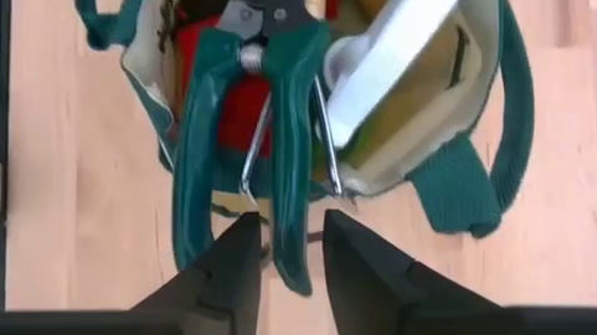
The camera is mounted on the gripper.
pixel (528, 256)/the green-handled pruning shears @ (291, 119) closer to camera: the green-handled pruning shears @ (291, 119)
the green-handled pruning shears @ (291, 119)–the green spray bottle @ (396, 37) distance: 5 centimeters
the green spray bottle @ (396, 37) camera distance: 14 centimeters
